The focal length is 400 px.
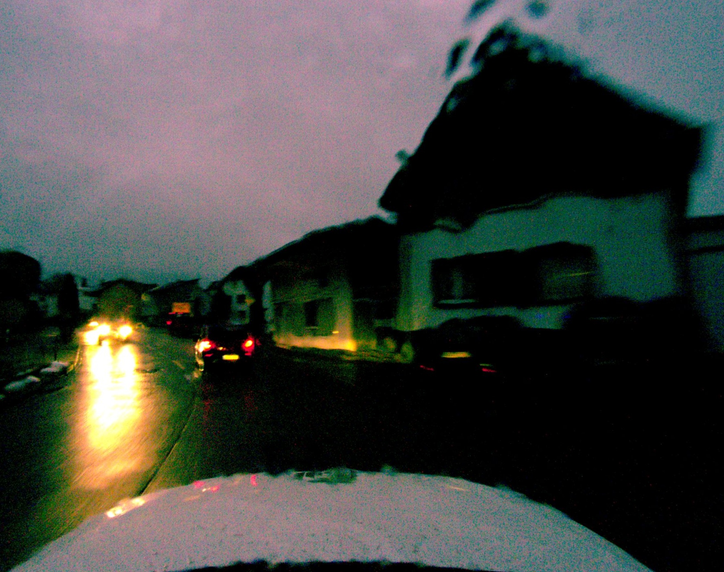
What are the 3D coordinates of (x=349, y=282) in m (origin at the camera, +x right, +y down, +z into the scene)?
(-0.57, -0.09, 16.03)

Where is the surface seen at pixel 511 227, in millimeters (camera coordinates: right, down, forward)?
(4132, -1591, 11909)

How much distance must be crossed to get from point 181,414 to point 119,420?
3.26ft

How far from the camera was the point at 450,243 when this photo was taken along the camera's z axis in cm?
1293

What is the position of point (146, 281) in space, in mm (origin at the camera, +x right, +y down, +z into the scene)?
(-24211, -474, 42060)

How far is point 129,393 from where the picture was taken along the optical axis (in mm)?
8052

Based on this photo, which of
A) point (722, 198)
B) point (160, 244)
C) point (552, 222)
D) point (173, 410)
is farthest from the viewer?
point (160, 244)

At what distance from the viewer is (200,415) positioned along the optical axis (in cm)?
642

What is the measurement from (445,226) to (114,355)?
22.0m

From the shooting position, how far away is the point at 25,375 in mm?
9250

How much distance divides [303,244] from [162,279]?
34.3m

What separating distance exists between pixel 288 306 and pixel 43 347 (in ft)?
39.4

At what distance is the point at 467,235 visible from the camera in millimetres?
12613

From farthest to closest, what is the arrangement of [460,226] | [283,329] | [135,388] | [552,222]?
1. [283,329]
2. [460,226]
3. [552,222]
4. [135,388]

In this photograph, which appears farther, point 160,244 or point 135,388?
point 160,244

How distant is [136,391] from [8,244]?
35001mm

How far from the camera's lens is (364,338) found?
15888mm

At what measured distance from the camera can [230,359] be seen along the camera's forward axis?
11.4 metres

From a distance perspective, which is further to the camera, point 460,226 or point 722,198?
point 460,226

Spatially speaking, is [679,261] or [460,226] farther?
[460,226]

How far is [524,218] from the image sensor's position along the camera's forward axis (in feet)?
38.5

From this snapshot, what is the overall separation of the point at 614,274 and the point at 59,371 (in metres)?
15.7

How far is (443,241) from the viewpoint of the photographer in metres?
13.1
